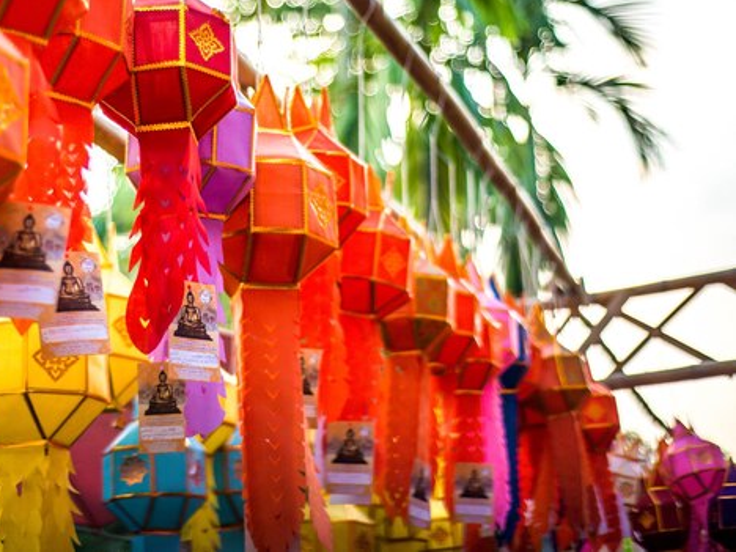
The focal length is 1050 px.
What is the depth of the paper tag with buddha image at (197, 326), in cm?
177.8
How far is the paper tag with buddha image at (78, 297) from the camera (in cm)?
159.3
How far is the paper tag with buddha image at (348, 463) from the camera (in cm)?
222.9
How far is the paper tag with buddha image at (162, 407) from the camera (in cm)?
184.4
